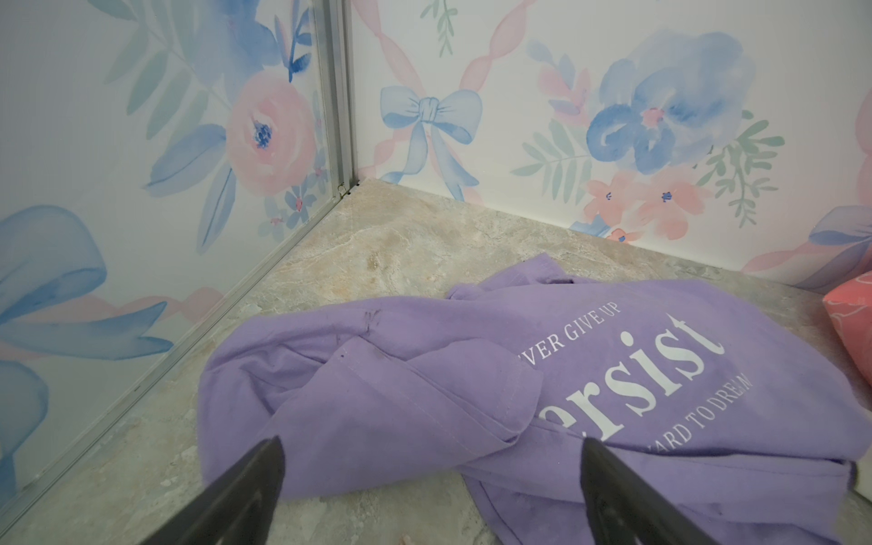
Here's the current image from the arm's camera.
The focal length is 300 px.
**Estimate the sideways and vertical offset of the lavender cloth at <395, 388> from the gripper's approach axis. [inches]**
To line the gripper up with the lavender cloth at <395, 388> in its own frame, it should move 0.8 in to the left and 2.3 in down.

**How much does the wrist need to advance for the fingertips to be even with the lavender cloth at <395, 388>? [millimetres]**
Around 85 mm forward.

